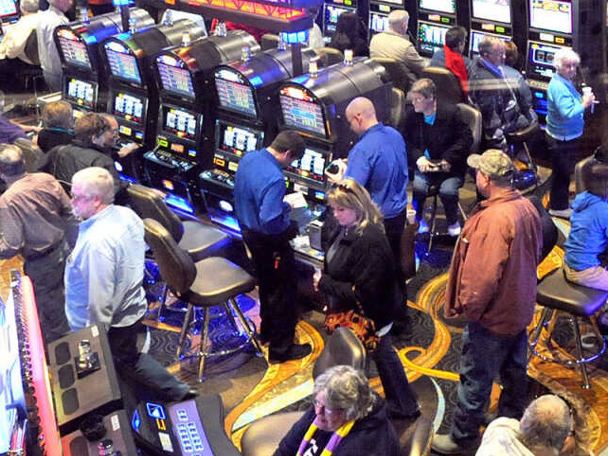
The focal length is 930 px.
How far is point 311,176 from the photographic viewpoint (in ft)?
22.6

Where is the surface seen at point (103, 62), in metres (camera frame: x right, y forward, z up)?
(-1.65, 8.17, 1.41)

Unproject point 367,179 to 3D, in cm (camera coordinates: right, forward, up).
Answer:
(41, 601, 31)

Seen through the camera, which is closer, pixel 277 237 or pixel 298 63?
pixel 277 237

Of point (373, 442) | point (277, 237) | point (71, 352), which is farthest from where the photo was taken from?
point (277, 237)

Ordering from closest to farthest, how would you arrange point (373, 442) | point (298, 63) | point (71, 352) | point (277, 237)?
point (373, 442) → point (71, 352) → point (277, 237) → point (298, 63)

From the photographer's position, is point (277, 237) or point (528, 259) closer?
point (528, 259)

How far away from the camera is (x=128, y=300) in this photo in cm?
538

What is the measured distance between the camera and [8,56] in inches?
387

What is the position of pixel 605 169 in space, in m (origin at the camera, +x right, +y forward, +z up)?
(1.66, 4.98, 0.31)

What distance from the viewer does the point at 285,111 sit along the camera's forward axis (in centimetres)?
693

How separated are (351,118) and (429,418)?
212 centimetres

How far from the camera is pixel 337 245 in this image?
17.1ft

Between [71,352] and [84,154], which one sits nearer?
[71,352]

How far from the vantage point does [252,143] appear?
7.13 metres

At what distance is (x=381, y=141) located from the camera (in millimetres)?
5987

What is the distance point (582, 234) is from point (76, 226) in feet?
10.1

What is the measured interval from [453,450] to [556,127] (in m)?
3.02

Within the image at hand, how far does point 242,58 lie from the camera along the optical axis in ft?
24.3

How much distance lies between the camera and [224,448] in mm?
4489

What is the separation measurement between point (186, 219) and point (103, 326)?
8.40 ft

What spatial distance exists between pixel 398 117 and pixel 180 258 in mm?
2170

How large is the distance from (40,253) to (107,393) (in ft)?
6.19
